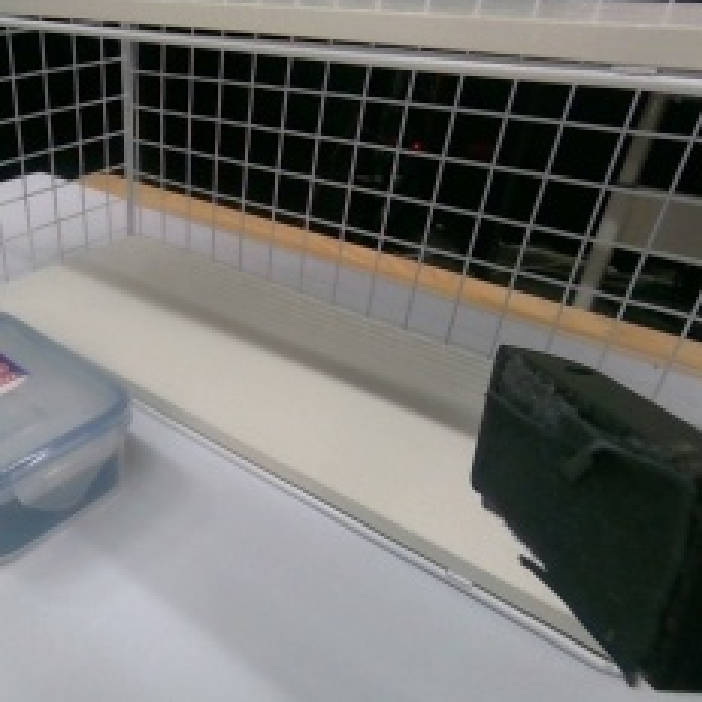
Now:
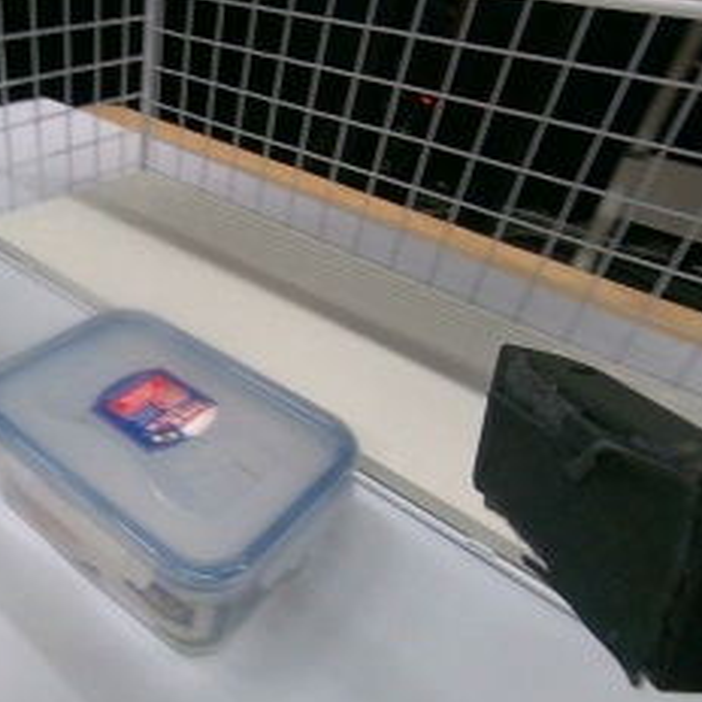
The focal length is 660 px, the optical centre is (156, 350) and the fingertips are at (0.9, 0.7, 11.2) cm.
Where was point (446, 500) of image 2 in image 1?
[422, 535]
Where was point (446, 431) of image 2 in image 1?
[422, 466]
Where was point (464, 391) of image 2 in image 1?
[442, 428]
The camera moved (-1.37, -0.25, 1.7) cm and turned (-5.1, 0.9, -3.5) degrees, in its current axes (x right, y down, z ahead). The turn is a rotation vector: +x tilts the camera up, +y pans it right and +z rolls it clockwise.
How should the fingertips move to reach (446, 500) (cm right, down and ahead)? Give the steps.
In image 1: (422, 535)
Lens distortion: small
Without the rotation = (422, 535) rotated by (5.1, -0.9, 3.5) degrees = (395, 487)
Parallax in x = 395 − 446 = -51 px
Pixels from centre = 395 − 156 = 239 px
Depth = (focal length × move right − pixels from centre × move ahead) / parallax = (660 × (-1.37) − 239 × 1.7) / (-51) = (-904.2 − 406.3) / (-51) = -1310.5 / (-51) = 25.7 cm
Right of the camera = (x − centre x) × depth / focal length = (446 − 156) × 25.7 / 660 = 11.3 cm
Down from the camera = (y − centre y) × depth / focal length = (500 − 350) × 25.7 / 660 = 5.8 cm
From the fingertips = (right, down, depth) − fingertips = (11.3, 5.8, 25.7) − (0.9, 0.7, 11.2) = (10.4, 5.1, 14.5) cm
Would closing now pinch that exact spot? no
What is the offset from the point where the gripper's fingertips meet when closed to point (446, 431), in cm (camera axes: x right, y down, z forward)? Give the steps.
In image 1: (422, 466)
Lens distortion: small
Without the rotation = (422, 466) rotated by (5.1, -0.9, 3.5) degrees = (401, 421)
Parallax in x = 401 − 446 = -45 px
Pixels from centre = 401 − 156 = 245 px
Depth = (focal length × move right − pixels from centre × move ahead) / parallax = (660 × (-1.37) − 245 × 1.7) / (-45) = (-904.2 − 416.5) / (-45) = -1320.7 / (-45) = 29.3 cm
Right of the camera = (x − centre x) × depth / focal length = (446 − 156) × 29.3 / 660 = 12.9 cm
Down from the camera = (y − centre y) × depth / focal length = (431 − 350) × 29.3 / 660 = 3.6 cm
From the fingertips = (right, down, depth) − fingertips = (12.9, 3.6, 29.3) − (0.9, 0.7, 11.2) = (12.0, 2.9, 18.1) cm
Would closing now pinch that exact spot? no
